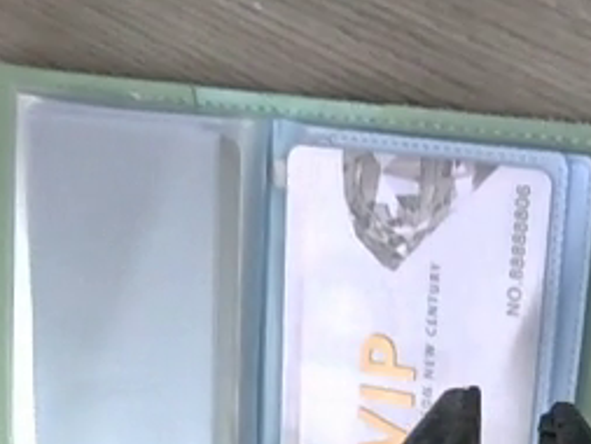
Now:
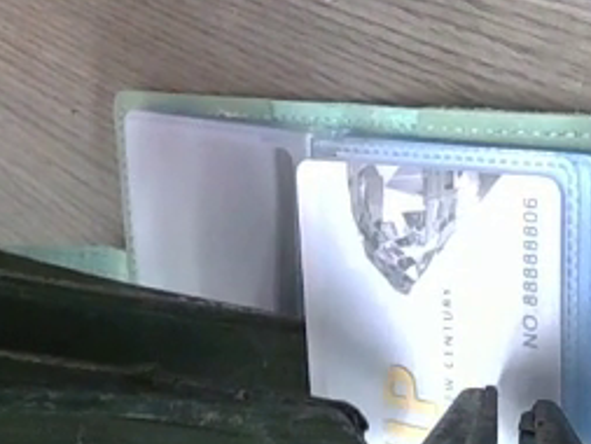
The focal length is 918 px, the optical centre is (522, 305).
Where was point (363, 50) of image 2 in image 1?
[293, 59]
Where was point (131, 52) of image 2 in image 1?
out of view
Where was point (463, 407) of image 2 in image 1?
moved
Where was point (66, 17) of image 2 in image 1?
out of view
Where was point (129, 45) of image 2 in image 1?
out of view
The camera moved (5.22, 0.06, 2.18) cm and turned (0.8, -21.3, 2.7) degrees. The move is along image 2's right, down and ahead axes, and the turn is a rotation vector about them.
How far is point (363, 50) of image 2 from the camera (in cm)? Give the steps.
In image 1: (293, 59)
Lens distortion: small
Without the rotation = (293, 59) rotated by (-0.8, 21.3, -2.7) degrees = (629, 81)
Shift in x = 629 - 363 = 266 px
Pixels from centre = 629 - 522 = 107 px
Depth = (focal length * move right - pixels from centre * move ahead) / shift = (918 * 5.22 - 107 * 2.18) / 266 = (4791.96 - 233.26) / 266 = 4558.7 / 266 = 17.1 cm
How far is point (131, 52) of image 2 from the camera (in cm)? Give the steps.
In image 1: out of view, so can't triangulate
Estimated depth: about 21.5 cm
